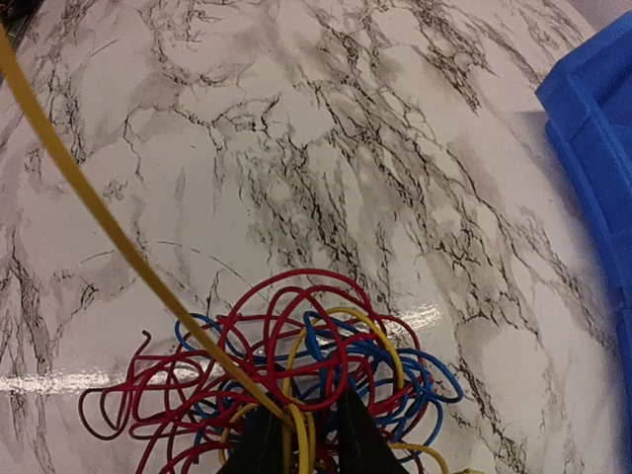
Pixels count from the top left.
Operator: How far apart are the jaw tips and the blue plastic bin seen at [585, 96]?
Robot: around 21.9cm
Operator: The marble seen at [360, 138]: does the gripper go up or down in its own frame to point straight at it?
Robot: up
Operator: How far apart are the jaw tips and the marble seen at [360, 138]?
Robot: around 14.8cm
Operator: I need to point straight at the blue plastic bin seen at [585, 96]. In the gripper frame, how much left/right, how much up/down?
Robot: right by 16.5cm / up by 9.8cm
